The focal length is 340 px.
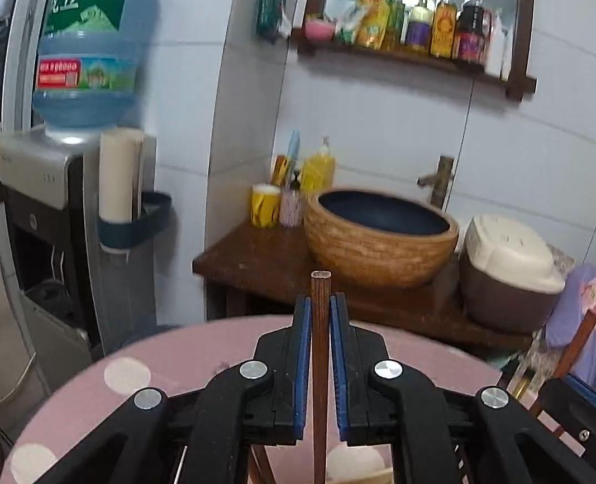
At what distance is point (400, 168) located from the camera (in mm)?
1008

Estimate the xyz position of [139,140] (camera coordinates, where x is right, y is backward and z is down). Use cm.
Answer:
(-29.4, -56.2, -18.0)

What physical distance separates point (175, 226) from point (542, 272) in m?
0.83

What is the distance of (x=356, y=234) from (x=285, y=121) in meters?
0.55

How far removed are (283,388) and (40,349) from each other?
1071mm

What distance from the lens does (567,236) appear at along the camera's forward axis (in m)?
0.92

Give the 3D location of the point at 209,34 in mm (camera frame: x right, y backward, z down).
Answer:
(-202, -632, -446)

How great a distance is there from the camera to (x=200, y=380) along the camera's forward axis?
0.44m

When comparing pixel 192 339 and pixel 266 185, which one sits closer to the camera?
pixel 192 339

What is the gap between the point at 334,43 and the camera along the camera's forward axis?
849 mm

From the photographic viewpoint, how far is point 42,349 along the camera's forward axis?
76.2cm

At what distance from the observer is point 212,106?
68.9 cm

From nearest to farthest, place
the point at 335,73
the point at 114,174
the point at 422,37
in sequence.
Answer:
the point at 114,174 → the point at 422,37 → the point at 335,73

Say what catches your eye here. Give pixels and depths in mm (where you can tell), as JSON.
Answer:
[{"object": "water dispenser", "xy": [58, 244]}, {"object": "pink dotted table", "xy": [125, 373], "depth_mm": 416}, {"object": "brown chopstick", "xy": [319, 378], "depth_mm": 120}]

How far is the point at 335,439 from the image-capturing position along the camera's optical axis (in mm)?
378

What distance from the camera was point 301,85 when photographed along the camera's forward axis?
3.281 feet

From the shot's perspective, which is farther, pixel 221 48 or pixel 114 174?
pixel 221 48

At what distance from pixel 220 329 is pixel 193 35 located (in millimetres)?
617
